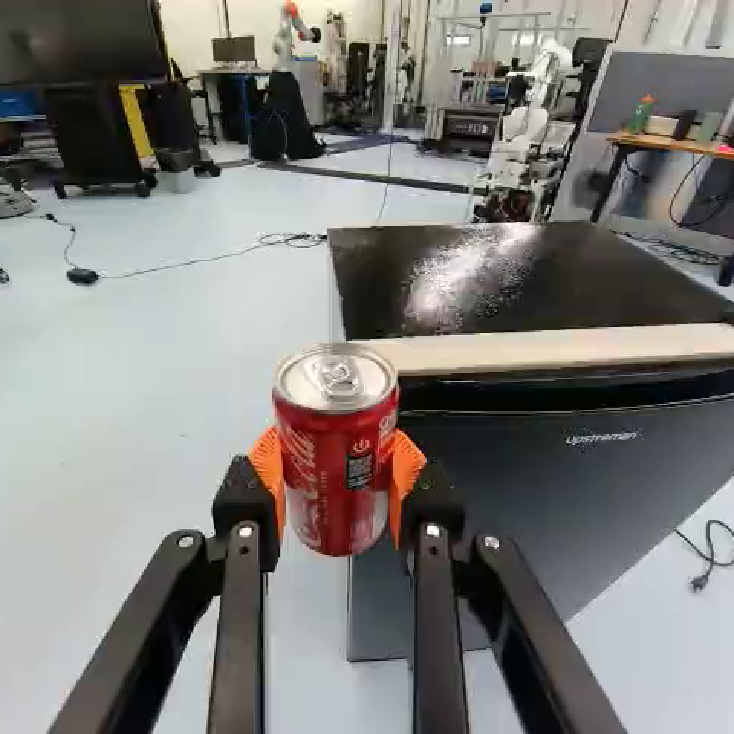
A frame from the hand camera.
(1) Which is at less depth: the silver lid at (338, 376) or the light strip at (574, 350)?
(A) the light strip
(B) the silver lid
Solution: B
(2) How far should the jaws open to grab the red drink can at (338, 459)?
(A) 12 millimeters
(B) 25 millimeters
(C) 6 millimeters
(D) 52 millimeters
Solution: D
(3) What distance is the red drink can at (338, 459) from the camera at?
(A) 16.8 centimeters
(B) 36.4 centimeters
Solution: A
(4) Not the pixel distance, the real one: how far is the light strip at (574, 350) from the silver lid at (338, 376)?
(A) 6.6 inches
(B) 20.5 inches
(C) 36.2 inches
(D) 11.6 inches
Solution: D
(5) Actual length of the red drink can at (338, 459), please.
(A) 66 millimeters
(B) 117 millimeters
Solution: B
